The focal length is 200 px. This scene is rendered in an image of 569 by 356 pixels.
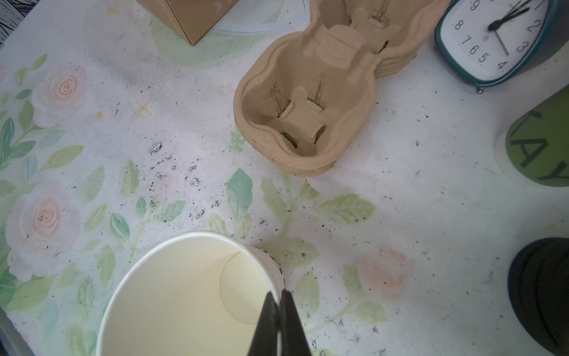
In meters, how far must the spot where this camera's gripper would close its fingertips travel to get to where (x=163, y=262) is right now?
0.064

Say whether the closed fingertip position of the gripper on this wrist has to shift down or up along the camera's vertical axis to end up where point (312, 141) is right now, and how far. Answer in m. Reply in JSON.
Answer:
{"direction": "up", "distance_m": 0.093}

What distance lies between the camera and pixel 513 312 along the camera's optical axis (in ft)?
0.544

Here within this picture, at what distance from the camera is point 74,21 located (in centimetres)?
31.5

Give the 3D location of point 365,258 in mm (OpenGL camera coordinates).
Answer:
(83, -63, -190)

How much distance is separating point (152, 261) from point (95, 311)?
199 mm

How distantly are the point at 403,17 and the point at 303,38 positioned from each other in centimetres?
10.7

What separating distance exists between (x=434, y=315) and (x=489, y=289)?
51 mm

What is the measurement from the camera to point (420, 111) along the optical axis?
21.1cm

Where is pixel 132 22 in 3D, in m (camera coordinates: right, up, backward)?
(-0.218, 0.232, -0.297)

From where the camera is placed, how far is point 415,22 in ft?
0.530

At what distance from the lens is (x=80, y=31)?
0.309m

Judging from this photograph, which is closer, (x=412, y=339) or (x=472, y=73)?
(x=412, y=339)

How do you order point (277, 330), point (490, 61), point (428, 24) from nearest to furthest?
point (277, 330) → point (428, 24) → point (490, 61)

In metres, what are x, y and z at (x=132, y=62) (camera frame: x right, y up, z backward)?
(-0.207, 0.166, -0.281)

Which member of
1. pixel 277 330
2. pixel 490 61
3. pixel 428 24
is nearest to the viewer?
pixel 277 330

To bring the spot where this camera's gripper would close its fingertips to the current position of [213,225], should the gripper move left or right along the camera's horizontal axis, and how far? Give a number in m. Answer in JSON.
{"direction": "left", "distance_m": 0.070}

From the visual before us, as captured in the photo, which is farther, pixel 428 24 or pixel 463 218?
pixel 463 218

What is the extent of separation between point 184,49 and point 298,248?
0.941ft

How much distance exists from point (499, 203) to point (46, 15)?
66.2cm

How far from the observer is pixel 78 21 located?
12.35 inches

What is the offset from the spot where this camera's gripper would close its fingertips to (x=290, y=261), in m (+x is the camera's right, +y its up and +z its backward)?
(0.012, -0.018, -0.104)

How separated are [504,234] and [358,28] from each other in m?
0.232

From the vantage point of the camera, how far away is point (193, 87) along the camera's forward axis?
0.846ft

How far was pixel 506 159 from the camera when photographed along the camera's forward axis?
0.182 metres

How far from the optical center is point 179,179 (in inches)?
9.20
